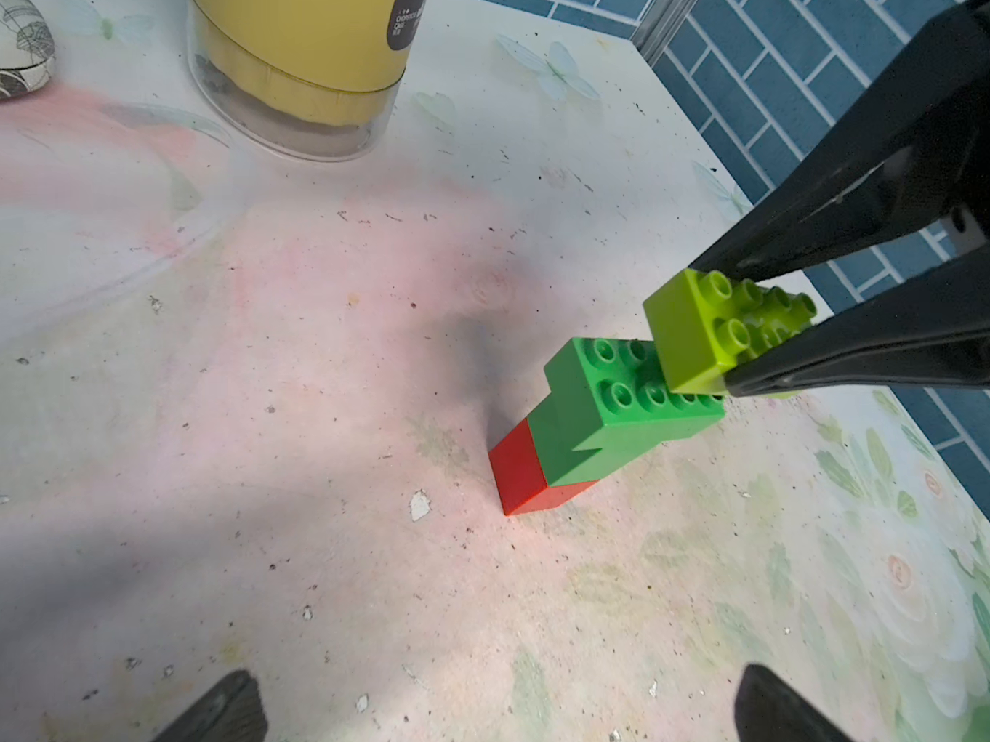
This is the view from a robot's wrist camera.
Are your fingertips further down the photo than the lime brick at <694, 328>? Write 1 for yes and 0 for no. 1
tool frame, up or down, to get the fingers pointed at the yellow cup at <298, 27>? up
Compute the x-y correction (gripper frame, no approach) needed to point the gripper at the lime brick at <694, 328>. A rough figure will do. right: 6 cm, then up: 4 cm
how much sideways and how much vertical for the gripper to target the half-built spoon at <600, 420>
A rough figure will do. right: 3 cm, then up: 1 cm
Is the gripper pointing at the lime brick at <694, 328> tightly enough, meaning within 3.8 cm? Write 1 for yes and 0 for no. 0
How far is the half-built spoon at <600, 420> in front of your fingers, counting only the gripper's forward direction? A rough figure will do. 7 cm
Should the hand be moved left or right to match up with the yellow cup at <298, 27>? left
